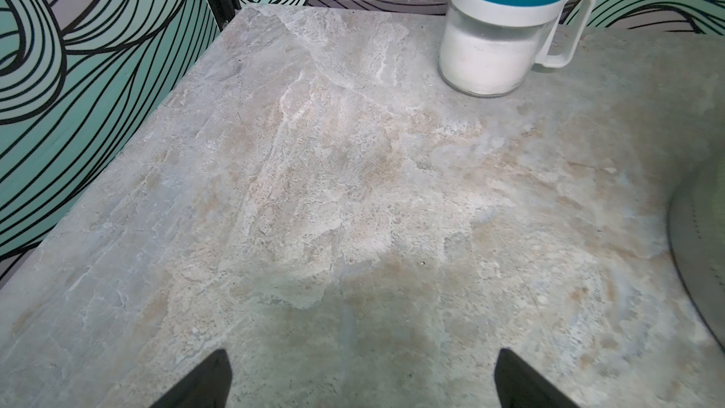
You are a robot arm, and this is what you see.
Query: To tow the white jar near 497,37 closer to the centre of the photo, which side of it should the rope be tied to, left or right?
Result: Left
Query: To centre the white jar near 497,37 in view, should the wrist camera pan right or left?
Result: Right
